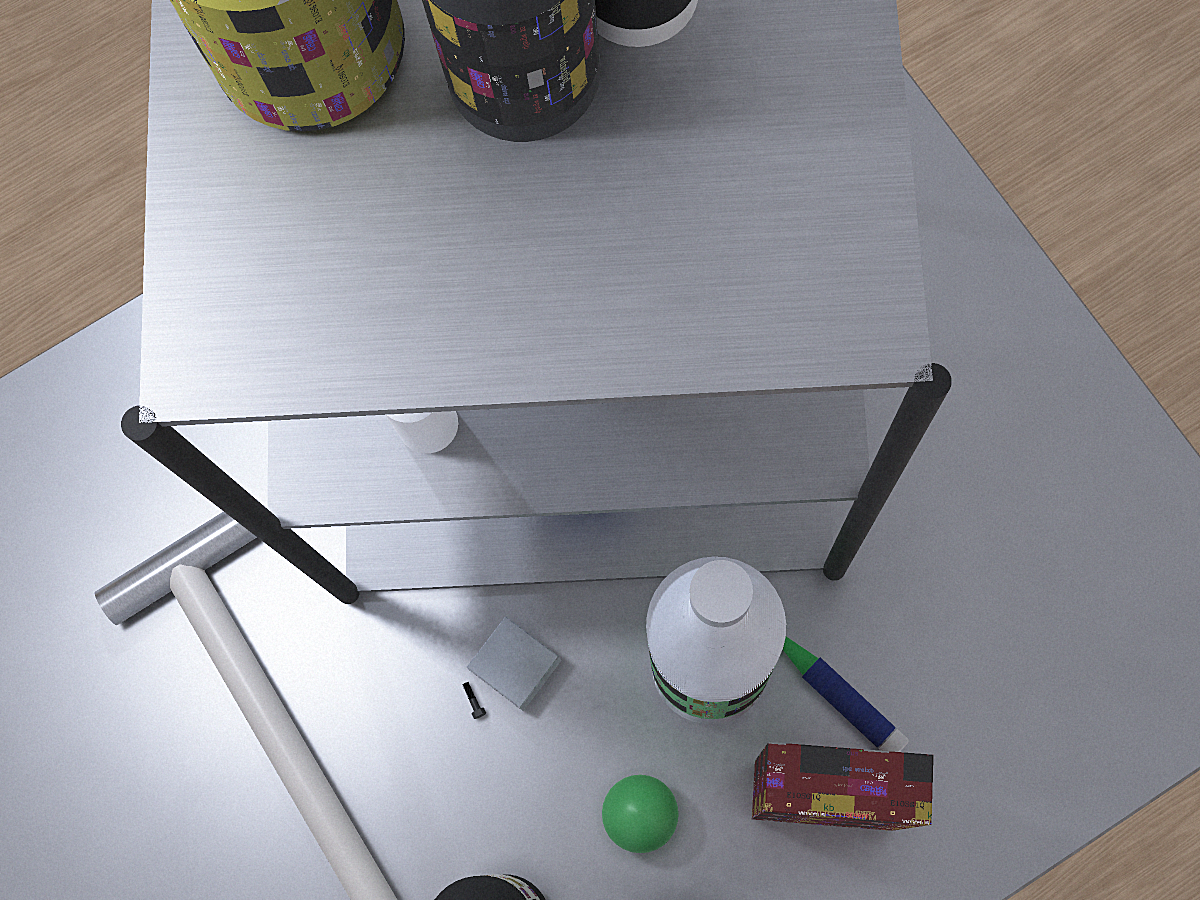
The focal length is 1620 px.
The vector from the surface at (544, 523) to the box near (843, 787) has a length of 298 mm.
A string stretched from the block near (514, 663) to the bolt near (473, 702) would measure 40 mm.
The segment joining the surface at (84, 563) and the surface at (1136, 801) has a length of 707 mm.
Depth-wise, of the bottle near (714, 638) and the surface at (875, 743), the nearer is the bottle near (714, 638).
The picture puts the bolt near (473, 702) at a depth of 1056 mm.
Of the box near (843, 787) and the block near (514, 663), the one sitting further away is the block.
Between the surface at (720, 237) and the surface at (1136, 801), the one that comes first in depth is the surface at (720, 237).
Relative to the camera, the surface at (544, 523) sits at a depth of 1083 mm.
